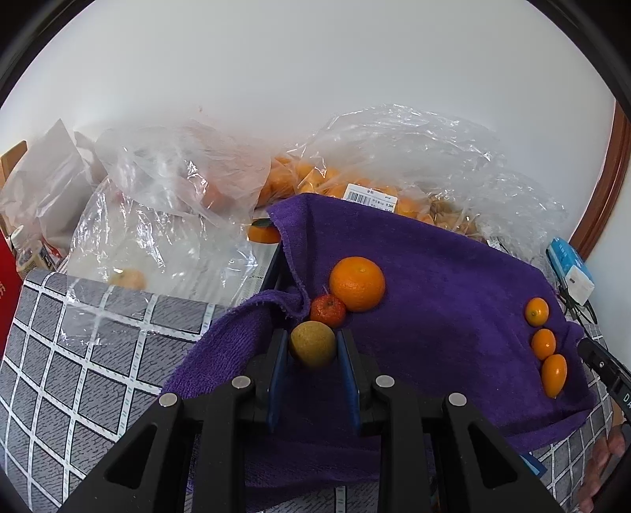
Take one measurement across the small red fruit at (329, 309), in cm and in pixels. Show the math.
Physical size ~ 2.3 cm
Opposite edges: (311, 303), (345, 316)
Apparent size = sqrt((345 - 311)**2 + (316 - 303)**2) = 36 px
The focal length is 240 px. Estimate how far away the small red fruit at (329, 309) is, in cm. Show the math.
Depth = focal length * physical size / apparent size = 240 * 2.3 / 36 = 15.3 cm
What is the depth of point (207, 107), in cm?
26.6
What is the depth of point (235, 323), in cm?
10.8
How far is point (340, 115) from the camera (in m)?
0.233
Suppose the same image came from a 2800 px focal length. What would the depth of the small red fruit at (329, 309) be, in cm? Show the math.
Depth = focal length * physical size / apparent size = 2800 * 2.3 / 36 = 178.9 cm
